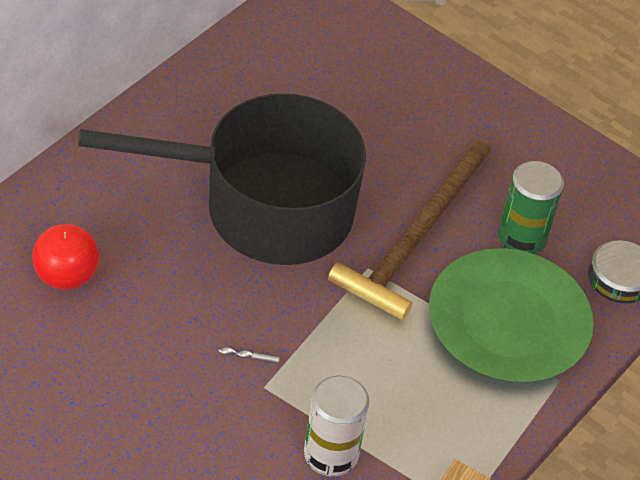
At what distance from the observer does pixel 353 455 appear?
206.2 cm

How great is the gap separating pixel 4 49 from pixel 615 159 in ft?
2.818

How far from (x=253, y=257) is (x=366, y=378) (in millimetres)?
230

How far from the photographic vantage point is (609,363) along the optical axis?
7.312ft

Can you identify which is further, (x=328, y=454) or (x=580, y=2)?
(x=580, y=2)

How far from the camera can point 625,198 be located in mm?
2408

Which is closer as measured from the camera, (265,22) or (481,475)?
(481,475)

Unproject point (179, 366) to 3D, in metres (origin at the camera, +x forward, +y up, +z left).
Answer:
(2.167, -0.156, 0.173)

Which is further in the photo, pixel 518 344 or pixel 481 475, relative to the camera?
pixel 518 344

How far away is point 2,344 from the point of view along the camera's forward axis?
7.098 ft

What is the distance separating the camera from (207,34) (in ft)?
8.317

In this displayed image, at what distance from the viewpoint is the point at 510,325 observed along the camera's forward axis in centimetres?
224.7

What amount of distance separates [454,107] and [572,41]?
116.6 centimetres

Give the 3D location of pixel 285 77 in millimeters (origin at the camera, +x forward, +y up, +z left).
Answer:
(2495, 230, 49)

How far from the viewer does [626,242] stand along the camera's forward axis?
231.2 centimetres

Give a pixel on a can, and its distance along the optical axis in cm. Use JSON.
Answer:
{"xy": [530, 207], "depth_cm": 224.8}

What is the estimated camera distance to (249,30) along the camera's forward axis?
2548 mm

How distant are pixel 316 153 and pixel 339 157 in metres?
0.043
